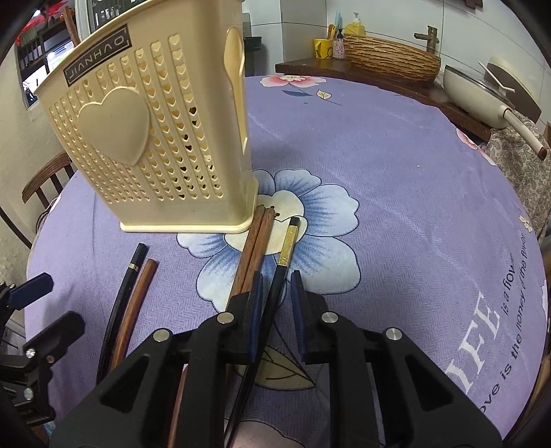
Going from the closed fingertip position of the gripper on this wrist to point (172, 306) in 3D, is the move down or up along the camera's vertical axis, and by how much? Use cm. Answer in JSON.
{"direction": "down", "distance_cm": 2.0}

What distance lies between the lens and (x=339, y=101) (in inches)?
12.52

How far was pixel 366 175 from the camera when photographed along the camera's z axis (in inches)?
7.36

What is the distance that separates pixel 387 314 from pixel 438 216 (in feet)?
0.347

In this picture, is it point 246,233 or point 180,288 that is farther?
point 246,233

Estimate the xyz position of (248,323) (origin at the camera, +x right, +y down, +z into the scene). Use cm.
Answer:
(-1.1, 4.1, 7.8)

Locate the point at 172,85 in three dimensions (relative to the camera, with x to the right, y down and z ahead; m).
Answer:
(-0.045, -0.060, 0.070)

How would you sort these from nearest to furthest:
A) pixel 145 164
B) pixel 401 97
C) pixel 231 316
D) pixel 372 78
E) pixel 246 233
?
1. pixel 231 316
2. pixel 145 164
3. pixel 246 233
4. pixel 401 97
5. pixel 372 78

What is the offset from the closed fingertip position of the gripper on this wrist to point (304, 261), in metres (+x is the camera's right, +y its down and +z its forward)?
(0.018, -0.011, 0.009)

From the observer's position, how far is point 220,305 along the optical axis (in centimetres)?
12.3

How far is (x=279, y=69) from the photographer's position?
662 mm

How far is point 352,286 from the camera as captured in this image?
12.3cm

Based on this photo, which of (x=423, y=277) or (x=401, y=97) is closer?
(x=423, y=277)

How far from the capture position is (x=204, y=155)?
4.14 inches

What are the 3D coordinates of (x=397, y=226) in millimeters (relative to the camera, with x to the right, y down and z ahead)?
(96, 3, 147)

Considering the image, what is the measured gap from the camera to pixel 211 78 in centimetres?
7.1

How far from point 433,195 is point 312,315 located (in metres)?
0.174

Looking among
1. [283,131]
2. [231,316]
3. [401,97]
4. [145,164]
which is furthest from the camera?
[401,97]

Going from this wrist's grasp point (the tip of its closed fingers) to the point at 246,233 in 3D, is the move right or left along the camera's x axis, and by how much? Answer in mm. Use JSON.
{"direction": "left", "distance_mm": 22}

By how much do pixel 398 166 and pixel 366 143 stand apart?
0.168 ft

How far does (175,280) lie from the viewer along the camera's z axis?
0.440 ft

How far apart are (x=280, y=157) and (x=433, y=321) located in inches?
7.83

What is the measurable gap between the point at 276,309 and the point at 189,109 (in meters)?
0.118

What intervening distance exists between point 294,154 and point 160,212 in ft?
0.473

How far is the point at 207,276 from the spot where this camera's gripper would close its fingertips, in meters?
0.047

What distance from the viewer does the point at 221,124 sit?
0.092 m

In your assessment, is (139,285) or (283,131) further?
(283,131)
